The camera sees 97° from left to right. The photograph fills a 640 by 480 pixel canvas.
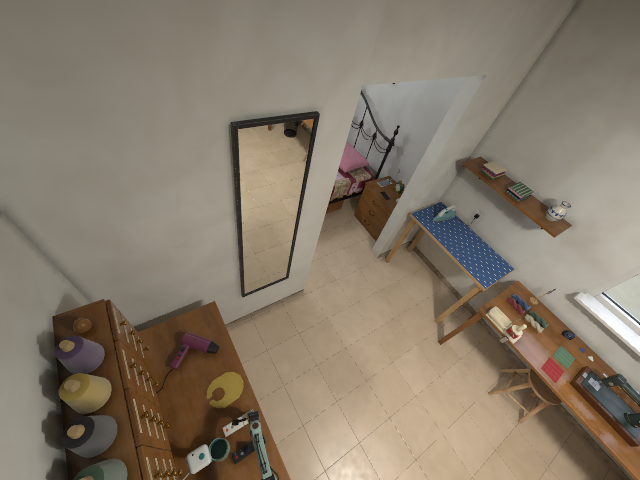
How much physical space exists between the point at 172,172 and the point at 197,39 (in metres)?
0.507

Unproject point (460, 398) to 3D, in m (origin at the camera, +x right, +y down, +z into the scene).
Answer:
(1.290, 1.456, 2.595)

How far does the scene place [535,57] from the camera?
2.001 metres

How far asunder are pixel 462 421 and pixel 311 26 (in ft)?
10.031

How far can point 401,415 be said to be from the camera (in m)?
2.416

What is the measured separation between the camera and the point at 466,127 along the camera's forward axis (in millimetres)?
2220

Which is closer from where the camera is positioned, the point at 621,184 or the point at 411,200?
the point at 621,184

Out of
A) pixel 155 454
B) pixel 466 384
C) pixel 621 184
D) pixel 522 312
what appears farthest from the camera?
pixel 466 384

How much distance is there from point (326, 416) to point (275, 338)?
0.771 metres

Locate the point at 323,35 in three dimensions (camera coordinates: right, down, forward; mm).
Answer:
(13, -787, 1087)

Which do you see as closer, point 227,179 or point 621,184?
point 227,179

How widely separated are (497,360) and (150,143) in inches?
136.24

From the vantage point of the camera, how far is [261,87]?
1109mm

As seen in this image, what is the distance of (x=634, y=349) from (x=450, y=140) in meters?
1.981

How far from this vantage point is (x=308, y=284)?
304.3 cm

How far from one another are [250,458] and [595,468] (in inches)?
119.53

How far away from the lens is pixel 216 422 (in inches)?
59.06

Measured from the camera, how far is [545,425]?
2.586m

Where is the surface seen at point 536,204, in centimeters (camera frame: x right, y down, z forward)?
(172.0, -28.2, 224.5)

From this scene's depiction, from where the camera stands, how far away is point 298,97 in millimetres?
1229

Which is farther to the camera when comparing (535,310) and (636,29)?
(535,310)

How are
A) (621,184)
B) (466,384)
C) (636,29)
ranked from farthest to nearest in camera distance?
(466,384)
(621,184)
(636,29)

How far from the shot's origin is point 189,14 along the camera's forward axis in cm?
83.2
